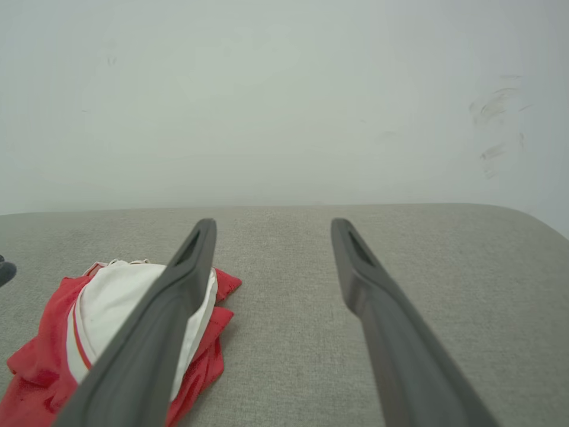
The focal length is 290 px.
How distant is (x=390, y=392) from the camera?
0.063 m

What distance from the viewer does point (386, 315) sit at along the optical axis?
72 millimetres

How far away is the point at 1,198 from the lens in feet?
2.423

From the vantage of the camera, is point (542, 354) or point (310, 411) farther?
point (542, 354)

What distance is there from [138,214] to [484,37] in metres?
0.675

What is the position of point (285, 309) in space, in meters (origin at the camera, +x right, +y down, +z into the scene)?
(0.001, 0.093, 0.283)

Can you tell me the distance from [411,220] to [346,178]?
0.781ft

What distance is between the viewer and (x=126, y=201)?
27.90 inches

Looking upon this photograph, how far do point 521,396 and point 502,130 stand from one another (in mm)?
522

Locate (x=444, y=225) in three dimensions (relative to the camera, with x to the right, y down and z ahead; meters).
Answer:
(0.220, 0.016, 0.406)

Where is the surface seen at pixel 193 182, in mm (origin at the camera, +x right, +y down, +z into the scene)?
(-214, -74, 667)

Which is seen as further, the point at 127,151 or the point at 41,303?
the point at 127,151

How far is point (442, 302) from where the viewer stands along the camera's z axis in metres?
0.286

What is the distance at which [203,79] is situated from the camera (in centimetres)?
55.7

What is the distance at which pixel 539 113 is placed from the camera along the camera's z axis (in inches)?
21.37

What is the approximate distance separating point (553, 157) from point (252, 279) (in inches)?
25.85

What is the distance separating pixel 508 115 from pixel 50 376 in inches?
29.77

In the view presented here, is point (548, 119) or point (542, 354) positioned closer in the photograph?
point (542, 354)

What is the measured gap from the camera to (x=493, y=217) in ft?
1.410

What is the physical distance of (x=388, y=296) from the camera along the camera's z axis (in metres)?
0.076

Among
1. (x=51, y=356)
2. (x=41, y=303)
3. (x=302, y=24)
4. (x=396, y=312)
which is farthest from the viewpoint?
(x=302, y=24)

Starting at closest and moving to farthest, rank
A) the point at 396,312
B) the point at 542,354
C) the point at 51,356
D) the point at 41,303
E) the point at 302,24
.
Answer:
the point at 396,312
the point at 51,356
the point at 542,354
the point at 41,303
the point at 302,24

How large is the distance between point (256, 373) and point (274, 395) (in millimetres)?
22
